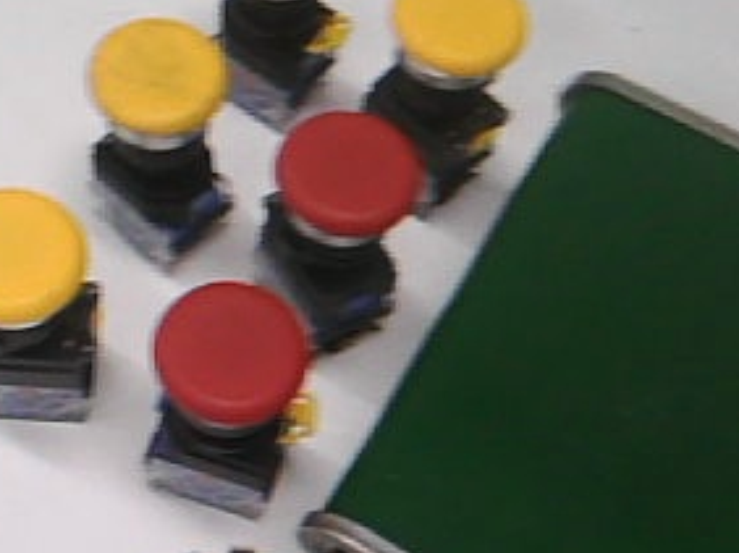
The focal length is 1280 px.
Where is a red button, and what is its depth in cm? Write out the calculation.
Pixel: (231, 352)
Edges: (155, 353), (307, 353)
Size in the image = 307 - 155 = 152 px
Actual size ≈ 3.6 cm
Distance from the camera = focal length * actual size / size in the image = 1280 * 3.6 / 152 = 30.3 cm
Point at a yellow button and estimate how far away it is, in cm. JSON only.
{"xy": [11, 252], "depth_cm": 31.7}
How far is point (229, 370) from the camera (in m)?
0.30
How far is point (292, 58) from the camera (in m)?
0.40
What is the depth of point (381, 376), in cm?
39.0
